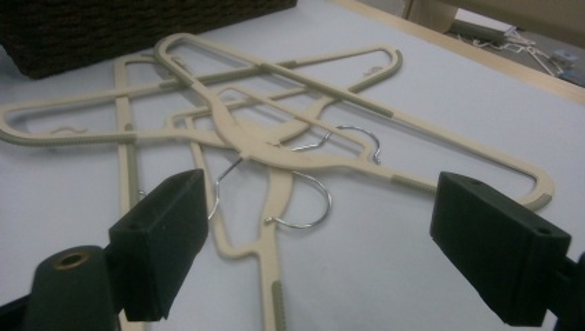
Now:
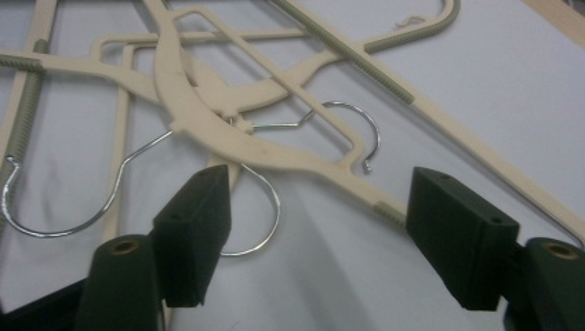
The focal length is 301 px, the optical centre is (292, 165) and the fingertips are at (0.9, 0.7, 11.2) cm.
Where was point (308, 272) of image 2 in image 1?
[360, 230]
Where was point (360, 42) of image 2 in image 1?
[345, 87]
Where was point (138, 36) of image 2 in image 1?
[194, 109]
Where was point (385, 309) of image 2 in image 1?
[421, 241]
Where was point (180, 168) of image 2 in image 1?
[250, 185]
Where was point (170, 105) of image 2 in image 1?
[235, 143]
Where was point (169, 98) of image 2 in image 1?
[233, 139]
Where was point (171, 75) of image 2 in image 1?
[229, 126]
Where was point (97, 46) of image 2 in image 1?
[169, 119]
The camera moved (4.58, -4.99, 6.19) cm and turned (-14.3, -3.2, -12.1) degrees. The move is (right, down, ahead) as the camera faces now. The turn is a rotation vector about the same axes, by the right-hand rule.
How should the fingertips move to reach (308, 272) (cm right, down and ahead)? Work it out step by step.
Match in image 1: (360, 230)
Lens distortion: small
Without the rotation = (360, 230) rotated by (14.3, 3.2, 12.1) degrees = (369, 169)
Disparity in y = 169 - 272 = -103 px
Pixels from centre = 169 - 165 = 4 px
Depth = (focal length * move down - pixels from centre * move ahead) / disparity = (301 * (-4.99) - 4 * 6.19) / (-103) = (-1501.99 - 24.76) / (-103) = -1526.75 / (-103) = 14.8 cm
Right of the camera = (x - centre x) * depth / focal length = (308 - 292) * 14.8 / 301 = 0.8 cm
Down from the camera = (y - centre y) * depth / focal length = (272 - 165) * 14.8 / 301 = 5.3 cm
Offset = (right, down, depth) - fingertips = (0.8, 5.3, 14.8) - (0.9, 0.7, 11.2) = (-0.1, 4.6, 3.6) cm
Between the fingers? no
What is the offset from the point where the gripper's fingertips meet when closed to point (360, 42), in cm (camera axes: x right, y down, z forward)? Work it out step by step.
Match in image 1: (345, 87)
Lens distortion: small
Without the rotation = (345, 87) rotated by (14.3, 3.2, 12.1) degrees = (394, 15)
Disparity in x = 394 - 360 = 34 px
Pixels from centre = 394 - 292 = 102 px
Depth = (focal length * move right - pixels from centre * move ahead) / disparity = (301 * 4.58 - 102 * 6.19) / 34 = (1378.58 - 631.38) / 34 = 747.2 / 34 = 22.0 cm
Right of the camera ~ 5.1 cm
Down from the camera ~ -9.1 cm
Offset = (right, down, depth) - fingertips = (5.1, -9.1, 22.0) - (0.9, 0.7, 11.2) = (4.2, -9.8, 10.8) cm
Between the fingers? no
